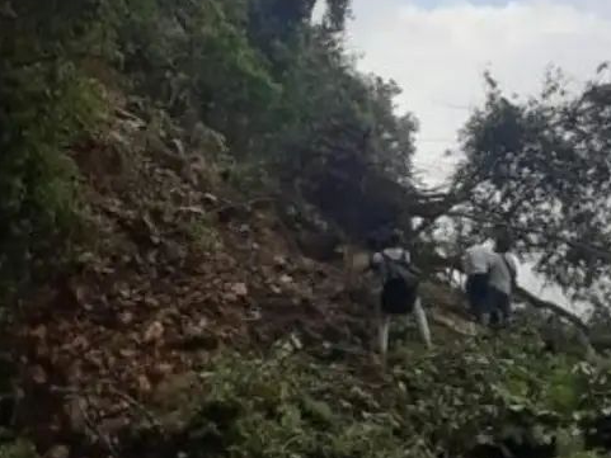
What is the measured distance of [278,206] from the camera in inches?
918

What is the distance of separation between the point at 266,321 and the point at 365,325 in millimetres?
1436

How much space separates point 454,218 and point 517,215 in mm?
1115

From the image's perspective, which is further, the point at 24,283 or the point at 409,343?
the point at 409,343

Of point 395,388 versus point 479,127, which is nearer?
point 395,388

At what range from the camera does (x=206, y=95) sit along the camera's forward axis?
1009 inches

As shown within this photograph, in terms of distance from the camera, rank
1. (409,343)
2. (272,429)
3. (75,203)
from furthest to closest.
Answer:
(409,343)
(75,203)
(272,429)

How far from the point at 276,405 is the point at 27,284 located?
11.6 ft

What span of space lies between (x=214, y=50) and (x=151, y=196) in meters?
5.63

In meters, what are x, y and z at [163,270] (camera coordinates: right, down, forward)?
(-1.91, 0.56, 19.00)

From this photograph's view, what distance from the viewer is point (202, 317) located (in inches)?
711

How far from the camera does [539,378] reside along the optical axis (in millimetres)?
17386

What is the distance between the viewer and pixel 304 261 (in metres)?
21.9

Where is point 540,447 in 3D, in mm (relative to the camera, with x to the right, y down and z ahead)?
(2497, 2322, 15238)

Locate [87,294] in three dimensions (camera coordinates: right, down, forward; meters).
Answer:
(-2.63, 0.80, 17.03)

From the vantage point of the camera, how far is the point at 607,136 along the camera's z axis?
24.9 meters

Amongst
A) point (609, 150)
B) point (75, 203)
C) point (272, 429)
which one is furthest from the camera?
point (609, 150)

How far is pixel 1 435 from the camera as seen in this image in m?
14.4

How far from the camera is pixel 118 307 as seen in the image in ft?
56.5

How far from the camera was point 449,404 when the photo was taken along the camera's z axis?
15.9 metres

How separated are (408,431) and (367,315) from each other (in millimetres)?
4776

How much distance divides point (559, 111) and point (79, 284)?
11.4m

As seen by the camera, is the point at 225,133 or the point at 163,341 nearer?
the point at 163,341
